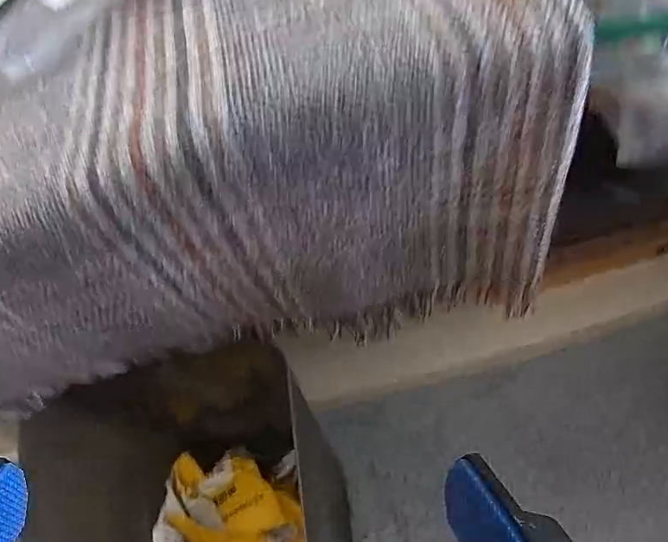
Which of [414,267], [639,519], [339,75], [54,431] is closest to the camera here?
[339,75]

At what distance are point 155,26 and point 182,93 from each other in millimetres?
51

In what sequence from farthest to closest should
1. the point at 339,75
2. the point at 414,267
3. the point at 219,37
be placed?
the point at 414,267
the point at 219,37
the point at 339,75

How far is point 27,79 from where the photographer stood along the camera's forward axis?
0.198 metres

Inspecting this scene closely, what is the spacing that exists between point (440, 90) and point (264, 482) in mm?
335

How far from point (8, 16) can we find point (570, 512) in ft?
1.835

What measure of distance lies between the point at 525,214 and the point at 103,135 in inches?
6.25

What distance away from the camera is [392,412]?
0.471 metres

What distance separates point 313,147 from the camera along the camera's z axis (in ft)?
0.518

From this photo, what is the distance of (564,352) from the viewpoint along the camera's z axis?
0.462 metres

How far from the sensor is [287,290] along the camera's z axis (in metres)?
0.231

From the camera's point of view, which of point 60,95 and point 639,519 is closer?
point 60,95

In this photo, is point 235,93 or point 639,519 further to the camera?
point 639,519

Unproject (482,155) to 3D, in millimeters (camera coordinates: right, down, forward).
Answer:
(51, -39, 174)

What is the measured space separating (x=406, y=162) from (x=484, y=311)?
30.1 centimetres

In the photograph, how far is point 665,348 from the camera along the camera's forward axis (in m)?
0.440

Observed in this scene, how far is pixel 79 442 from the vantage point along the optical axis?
1.116 feet

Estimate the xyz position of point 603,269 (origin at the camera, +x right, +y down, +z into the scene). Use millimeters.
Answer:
(242, -6, 433)

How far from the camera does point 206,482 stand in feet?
1.309

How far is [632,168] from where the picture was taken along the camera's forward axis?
1.023 ft

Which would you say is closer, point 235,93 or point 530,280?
point 235,93

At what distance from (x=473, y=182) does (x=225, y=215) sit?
8.8 cm

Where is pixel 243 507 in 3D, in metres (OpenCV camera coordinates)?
(-0.065, 0.180, 0.373)
